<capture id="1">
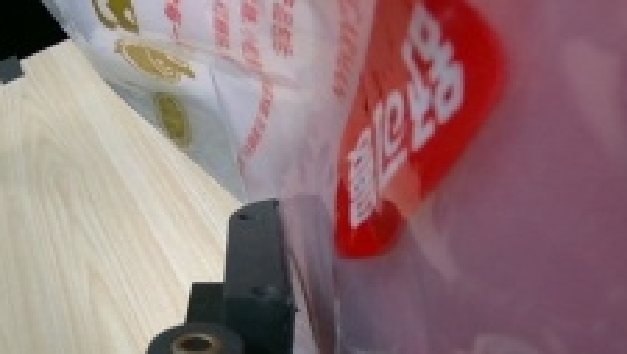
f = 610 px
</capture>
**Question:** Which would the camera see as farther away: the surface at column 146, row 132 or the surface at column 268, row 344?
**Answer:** The surface at column 146, row 132.

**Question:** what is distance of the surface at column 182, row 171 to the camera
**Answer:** 14.5 inches.

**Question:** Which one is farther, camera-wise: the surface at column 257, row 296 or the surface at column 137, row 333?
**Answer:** The surface at column 137, row 333.

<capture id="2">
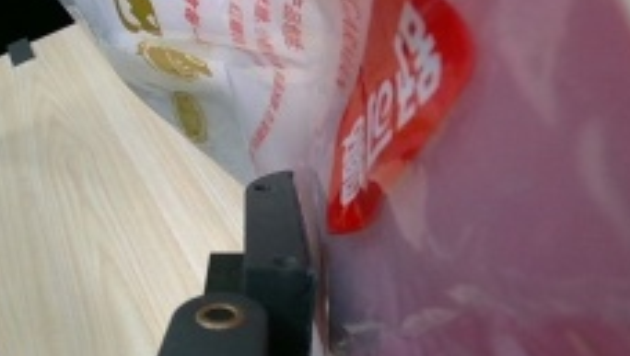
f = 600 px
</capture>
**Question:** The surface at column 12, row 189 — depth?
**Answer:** 14.9 inches.

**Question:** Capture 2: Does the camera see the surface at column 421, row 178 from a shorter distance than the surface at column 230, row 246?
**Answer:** Yes.

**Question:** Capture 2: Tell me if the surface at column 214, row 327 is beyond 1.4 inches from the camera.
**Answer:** Yes.

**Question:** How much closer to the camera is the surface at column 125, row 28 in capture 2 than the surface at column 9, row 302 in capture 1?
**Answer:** 6.5 inches.

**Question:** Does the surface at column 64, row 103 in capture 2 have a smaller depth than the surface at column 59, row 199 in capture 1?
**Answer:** No.

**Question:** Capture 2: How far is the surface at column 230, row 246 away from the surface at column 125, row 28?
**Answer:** 7.1 inches.

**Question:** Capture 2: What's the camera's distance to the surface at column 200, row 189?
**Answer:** 13.7 inches.

